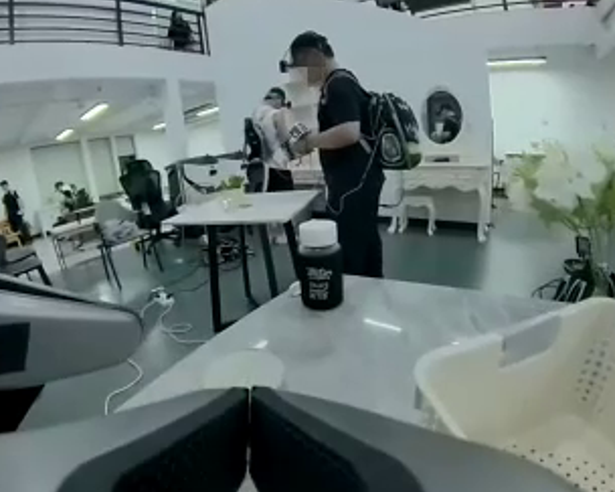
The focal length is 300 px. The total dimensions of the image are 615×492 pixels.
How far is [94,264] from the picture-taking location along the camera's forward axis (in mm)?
3187

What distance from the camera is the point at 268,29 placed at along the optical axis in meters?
3.67

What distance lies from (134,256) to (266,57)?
319.5 cm

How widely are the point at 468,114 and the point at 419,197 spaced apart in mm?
1021

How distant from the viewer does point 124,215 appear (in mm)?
2684

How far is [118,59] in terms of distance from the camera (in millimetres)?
3329

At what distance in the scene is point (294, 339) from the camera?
486 mm

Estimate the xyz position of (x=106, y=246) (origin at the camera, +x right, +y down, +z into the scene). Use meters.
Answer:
(-1.775, 0.004, 2.345)

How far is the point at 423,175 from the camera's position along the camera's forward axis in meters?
3.16

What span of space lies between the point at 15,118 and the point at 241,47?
3730mm

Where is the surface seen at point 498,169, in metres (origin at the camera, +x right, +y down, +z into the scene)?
(2.977, -1.158, 4.393)

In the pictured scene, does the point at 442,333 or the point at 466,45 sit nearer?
the point at 442,333

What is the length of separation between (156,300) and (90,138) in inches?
158.24

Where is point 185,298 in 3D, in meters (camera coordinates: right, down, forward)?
(-0.949, 0.419, 2.241)

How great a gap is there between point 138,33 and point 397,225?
4.49 m

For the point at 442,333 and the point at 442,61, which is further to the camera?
the point at 442,61

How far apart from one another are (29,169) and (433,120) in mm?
6008

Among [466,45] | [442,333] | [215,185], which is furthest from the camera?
[215,185]

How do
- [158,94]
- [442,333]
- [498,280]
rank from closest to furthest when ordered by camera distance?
[442,333], [498,280], [158,94]

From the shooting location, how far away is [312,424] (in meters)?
0.08

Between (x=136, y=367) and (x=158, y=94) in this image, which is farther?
(x=158, y=94)

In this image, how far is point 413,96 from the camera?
3146 mm

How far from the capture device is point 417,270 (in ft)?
8.24
